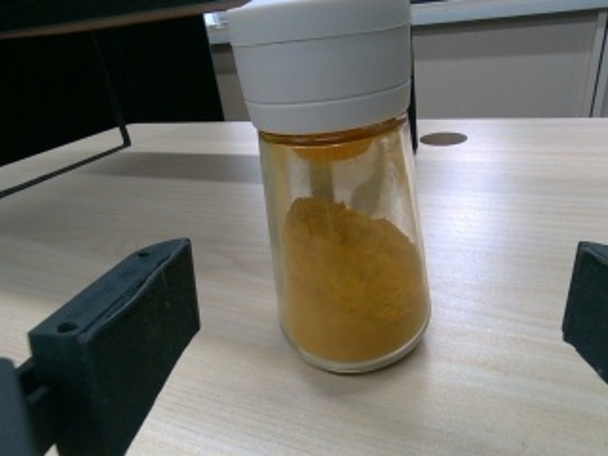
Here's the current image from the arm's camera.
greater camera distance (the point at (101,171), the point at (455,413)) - the point at (101,171)
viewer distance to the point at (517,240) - 23.0 cm
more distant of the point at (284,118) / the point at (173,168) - the point at (173,168)
